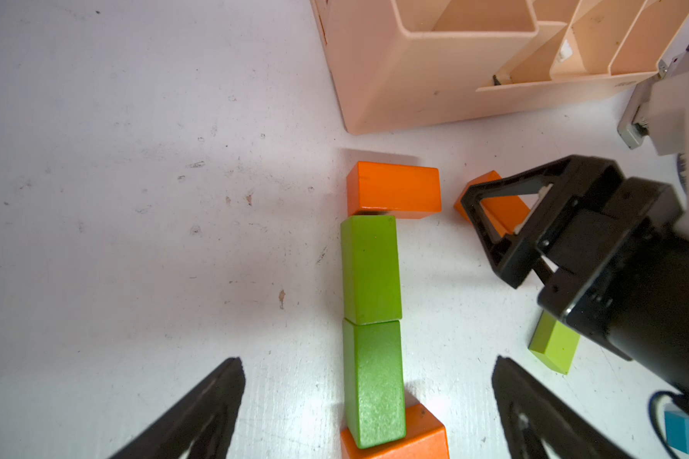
Input: how much do we shift the wrist sideways to center the fingers on the beige organiser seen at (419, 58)
Use m. Positive means left.
Output: -0.026
Input: Forward distance along the gripper's axis, fingertips to the orange block seen at (399, 191)? Use m.
Output: 0.097
Input: Distance the end effector must still advance to draw level with the beige organiser? Use m.
Output: 0.079
Input: Does the orange block seen at (399, 191) lie left or right of the jaws?
Output: right
